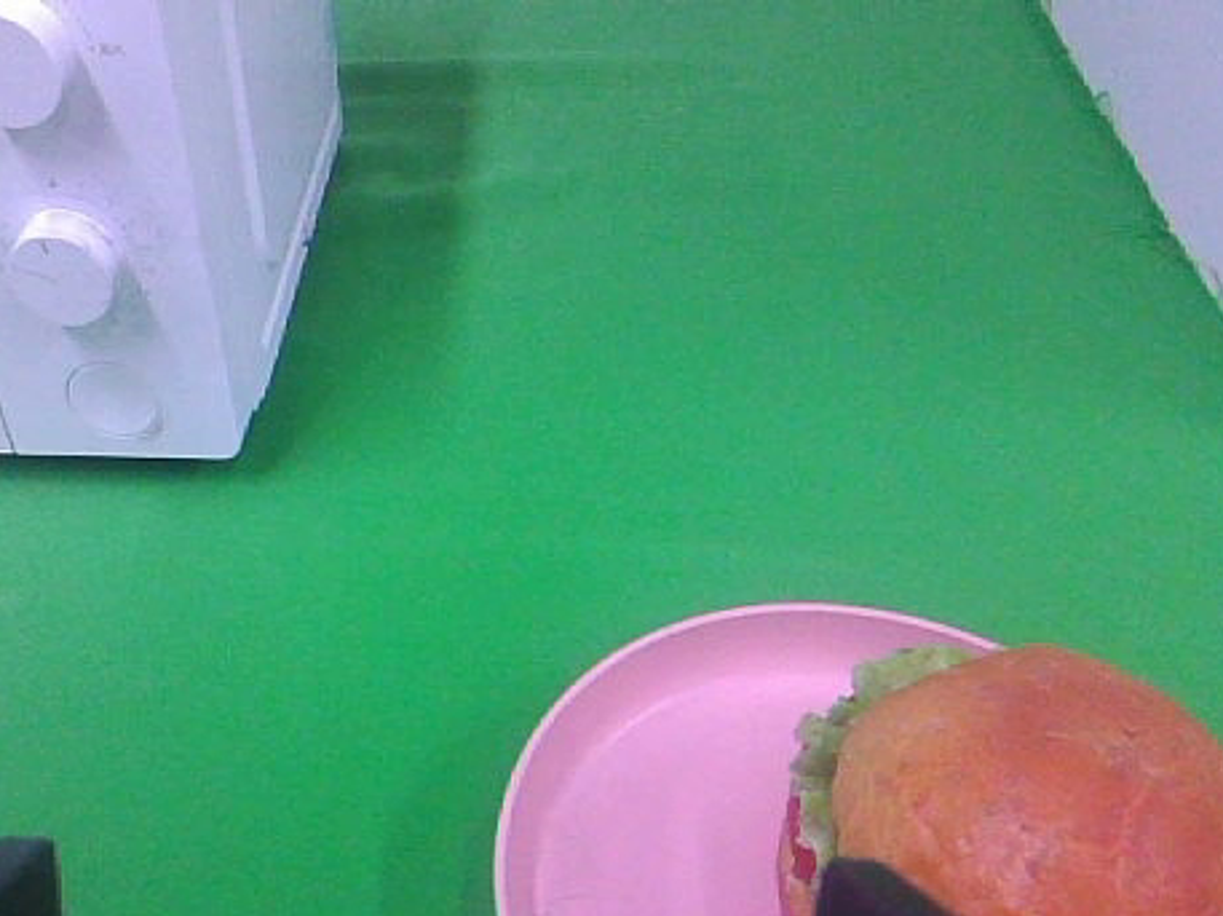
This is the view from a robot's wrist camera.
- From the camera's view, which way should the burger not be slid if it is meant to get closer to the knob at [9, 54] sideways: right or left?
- right
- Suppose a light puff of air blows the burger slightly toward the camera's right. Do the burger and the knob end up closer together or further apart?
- further apart
